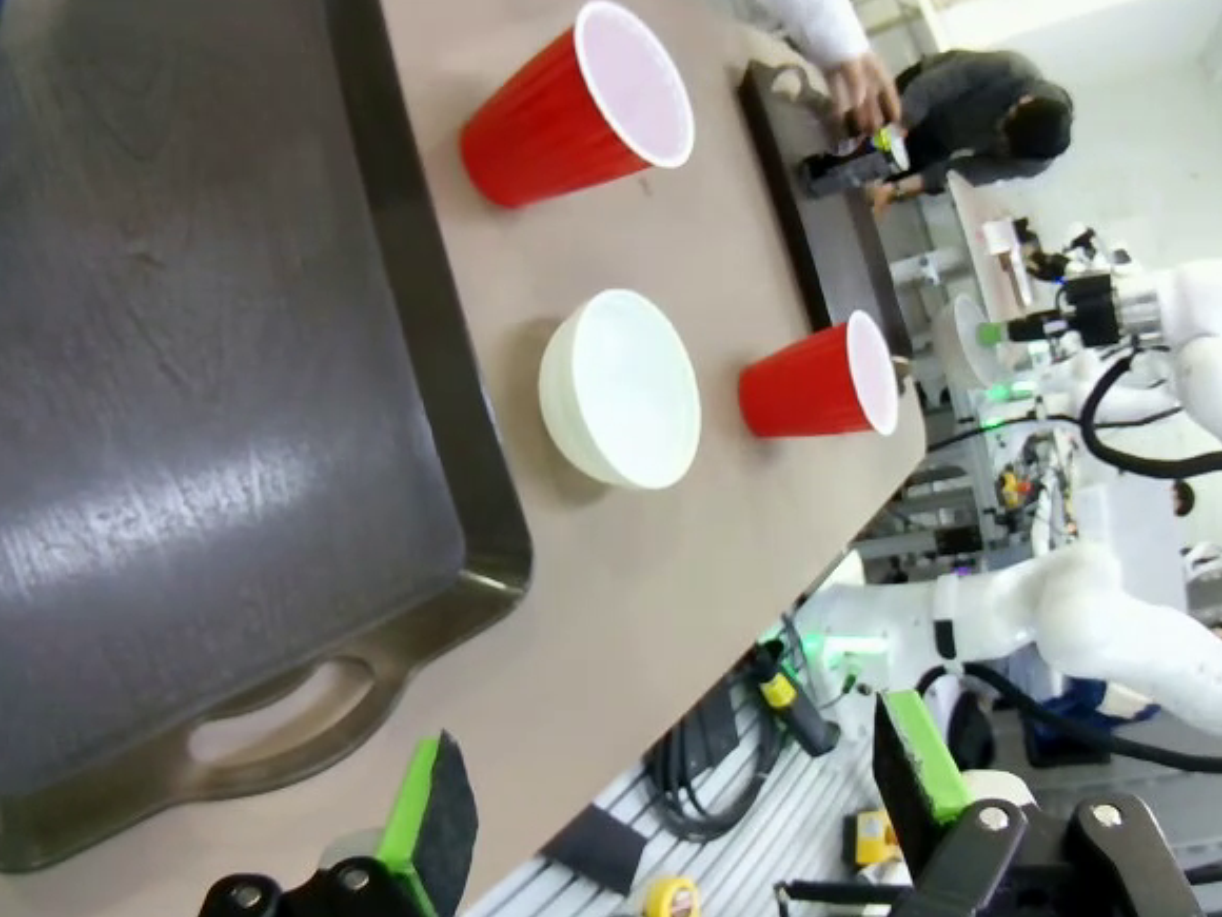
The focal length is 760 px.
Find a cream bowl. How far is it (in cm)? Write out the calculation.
Position in the image: (624, 388)
Endpoints: (619, 289), (619, 485)
Size in the image = 485 - 289 = 196 px
Physical size: about 11.1 cm
Depth = focal length * physical size / size in the image = 760 * 11.1 / 196 = 43.0 cm
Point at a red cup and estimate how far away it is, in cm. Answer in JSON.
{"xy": [576, 108], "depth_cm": 35.1}
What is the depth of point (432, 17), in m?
0.414
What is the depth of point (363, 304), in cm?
35.0
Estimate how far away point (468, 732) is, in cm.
35.0
